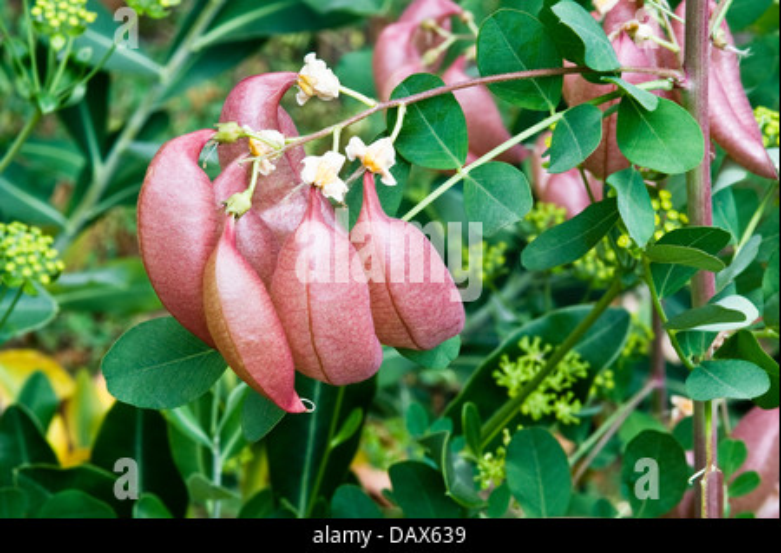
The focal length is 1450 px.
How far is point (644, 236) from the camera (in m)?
0.390
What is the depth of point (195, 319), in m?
0.369
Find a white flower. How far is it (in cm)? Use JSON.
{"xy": [316, 80], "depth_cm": 37.1}
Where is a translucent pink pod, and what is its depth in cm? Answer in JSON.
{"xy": [179, 227], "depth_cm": 35.8}
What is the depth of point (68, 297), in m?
0.684
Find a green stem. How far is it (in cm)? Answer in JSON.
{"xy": [549, 366], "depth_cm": 46.4}
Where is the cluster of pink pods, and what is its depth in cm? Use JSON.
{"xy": [287, 260], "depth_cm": 35.4}
